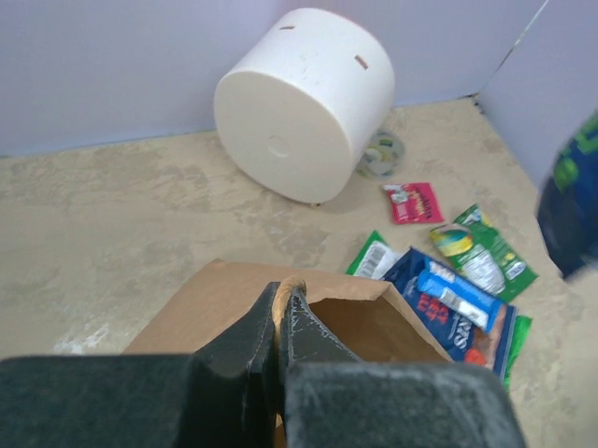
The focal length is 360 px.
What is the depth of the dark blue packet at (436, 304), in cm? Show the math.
Real span: about 20.3 cm
Edge pixels: (385, 274), (509, 348)
Span in pixels = sqrt((509 - 385)^2 + (348 - 274)^2) = 144 px
Depth = focal length * real span / span in pixels = 360 * 20.3 / 144 = 50.8 cm
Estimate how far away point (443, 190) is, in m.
0.72
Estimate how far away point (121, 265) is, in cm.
54.1
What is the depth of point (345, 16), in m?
0.60
